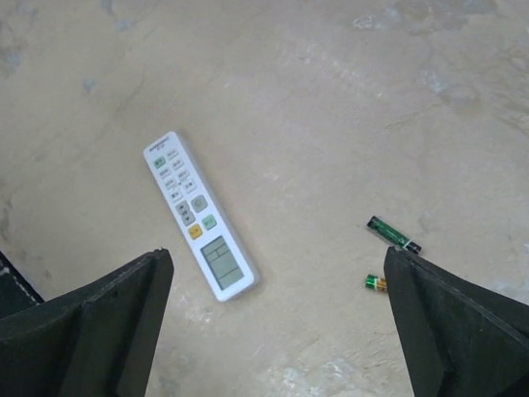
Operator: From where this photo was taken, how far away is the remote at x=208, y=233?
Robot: 0.335 meters.
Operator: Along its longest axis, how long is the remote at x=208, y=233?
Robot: 0.148 meters.
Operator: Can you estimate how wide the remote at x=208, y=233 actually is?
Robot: 0.037 meters.
